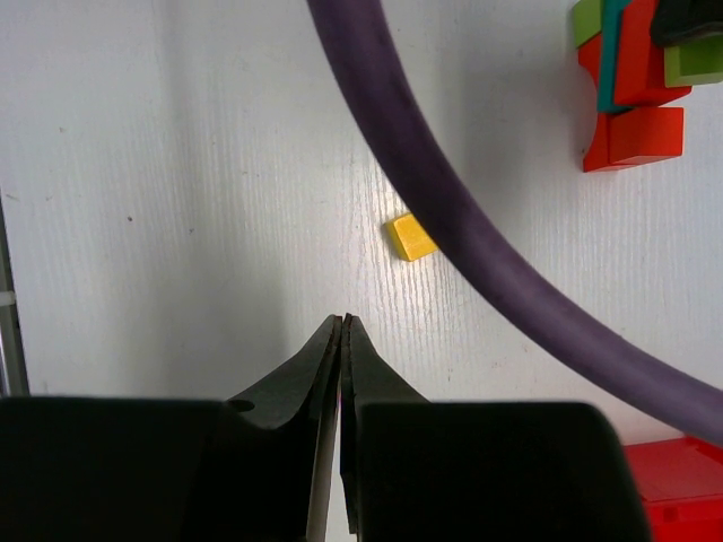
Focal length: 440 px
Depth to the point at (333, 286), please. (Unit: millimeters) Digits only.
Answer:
264
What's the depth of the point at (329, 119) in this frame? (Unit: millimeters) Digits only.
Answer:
256
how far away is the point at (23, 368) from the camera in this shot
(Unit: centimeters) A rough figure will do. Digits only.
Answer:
25
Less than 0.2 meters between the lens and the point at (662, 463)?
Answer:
nope
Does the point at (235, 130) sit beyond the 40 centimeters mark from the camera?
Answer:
nope
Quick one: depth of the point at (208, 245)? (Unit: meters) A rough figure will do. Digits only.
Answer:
0.25
